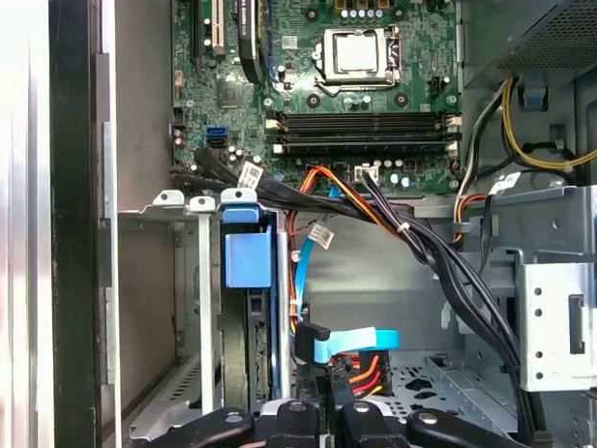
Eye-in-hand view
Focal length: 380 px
Prompt: So how far away from us is the spot at column 557, row 397 in this picture?
Response: That's 20.3cm.

Prompt: Checking: how far is the spot at column 288, row 312 from the spot at column 557, row 397?
Response: Best guess: 15.4cm.

Prompt: Could you estimate how far the spot at column 158, row 36 is from the camera?
Response: Close to 30.0cm.

Prompt: From the camera, how far is the spot at column 294, row 422?
Response: The camera is 10.2cm from the spot at column 294, row 422.

Prompt: From the camera, how far is the spot at column 438, row 214?
Response: 33.4cm.

Prompt: Looking at this photo, what's the depth of the spot at column 288, row 312?
Response: 19.8cm, roughly.

Prompt: the depth at the spot at column 73, row 250?
Response: 16.9cm.

Prompt: The spot at column 27, row 234 is how far from the camera?
Response: 34.5cm.

